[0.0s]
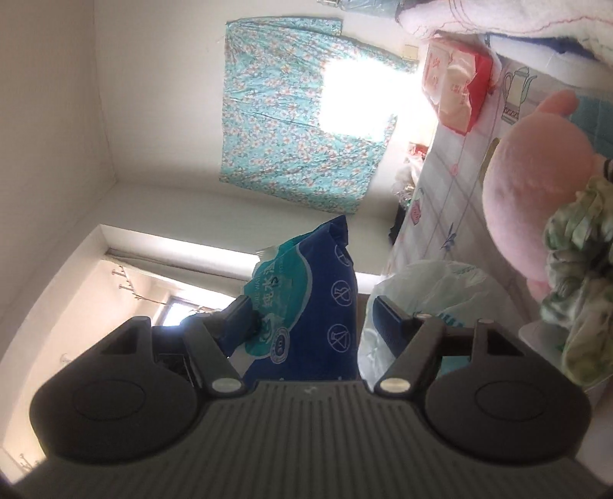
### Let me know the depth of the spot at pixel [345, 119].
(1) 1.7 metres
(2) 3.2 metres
1

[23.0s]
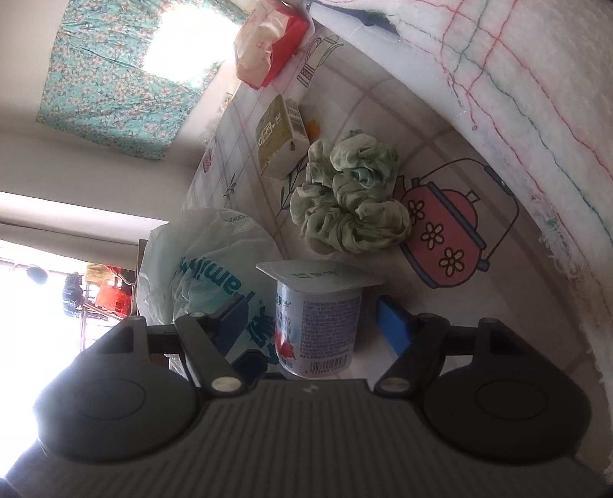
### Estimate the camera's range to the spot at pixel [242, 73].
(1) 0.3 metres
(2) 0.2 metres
1

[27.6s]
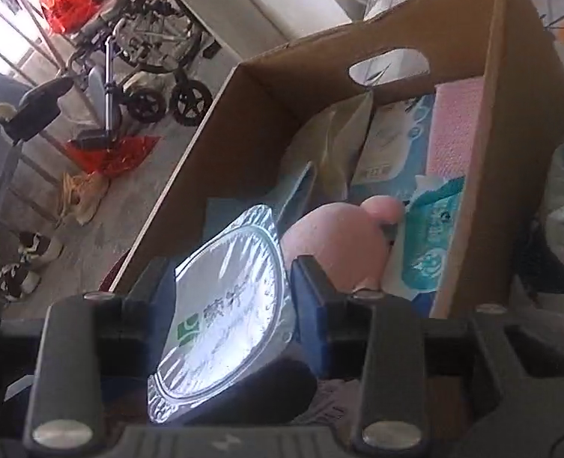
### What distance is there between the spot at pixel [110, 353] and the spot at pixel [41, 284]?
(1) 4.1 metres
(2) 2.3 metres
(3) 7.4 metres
2

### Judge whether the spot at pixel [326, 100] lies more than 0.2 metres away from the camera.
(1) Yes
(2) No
1

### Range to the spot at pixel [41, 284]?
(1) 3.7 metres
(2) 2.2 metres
2

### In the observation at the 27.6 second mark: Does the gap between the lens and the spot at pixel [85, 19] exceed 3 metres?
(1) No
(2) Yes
1

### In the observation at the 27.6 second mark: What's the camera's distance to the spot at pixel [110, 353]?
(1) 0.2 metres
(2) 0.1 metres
2

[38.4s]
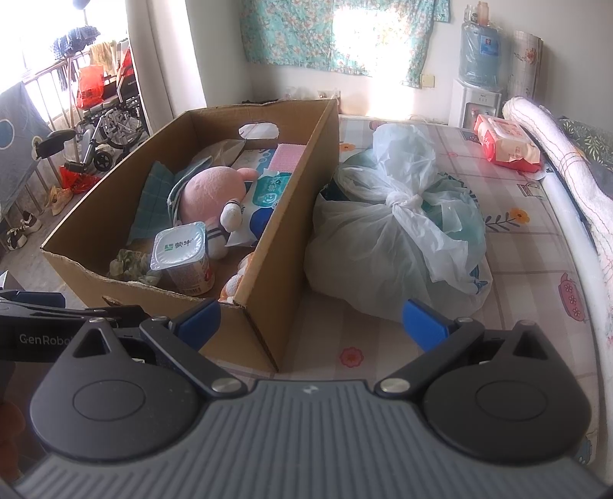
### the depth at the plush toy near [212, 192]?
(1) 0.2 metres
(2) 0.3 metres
2

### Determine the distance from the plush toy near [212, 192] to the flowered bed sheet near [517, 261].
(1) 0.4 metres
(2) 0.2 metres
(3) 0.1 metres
1

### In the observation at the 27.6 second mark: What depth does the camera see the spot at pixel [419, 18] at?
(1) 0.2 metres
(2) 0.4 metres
2

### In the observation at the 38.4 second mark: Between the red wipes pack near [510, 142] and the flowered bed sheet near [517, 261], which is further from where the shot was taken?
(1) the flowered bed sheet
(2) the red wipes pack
2

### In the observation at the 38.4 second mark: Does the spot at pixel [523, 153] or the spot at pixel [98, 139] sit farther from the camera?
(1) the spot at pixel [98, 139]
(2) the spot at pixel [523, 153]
1

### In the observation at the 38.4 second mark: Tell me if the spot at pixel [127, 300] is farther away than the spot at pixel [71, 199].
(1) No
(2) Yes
1

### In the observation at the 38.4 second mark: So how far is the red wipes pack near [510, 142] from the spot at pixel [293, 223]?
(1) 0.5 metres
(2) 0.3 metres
1

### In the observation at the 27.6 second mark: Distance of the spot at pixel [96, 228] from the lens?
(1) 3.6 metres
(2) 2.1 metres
2

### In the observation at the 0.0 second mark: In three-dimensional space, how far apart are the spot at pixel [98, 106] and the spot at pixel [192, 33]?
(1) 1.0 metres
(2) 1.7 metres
1

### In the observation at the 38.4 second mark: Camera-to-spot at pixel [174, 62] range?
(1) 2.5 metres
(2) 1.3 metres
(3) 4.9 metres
2

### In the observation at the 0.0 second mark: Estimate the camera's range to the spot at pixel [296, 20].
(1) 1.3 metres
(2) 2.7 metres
1

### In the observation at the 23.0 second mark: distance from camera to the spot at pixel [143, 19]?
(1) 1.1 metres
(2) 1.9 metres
1

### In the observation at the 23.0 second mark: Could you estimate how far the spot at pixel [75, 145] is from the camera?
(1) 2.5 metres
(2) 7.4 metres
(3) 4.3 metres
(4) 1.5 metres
4

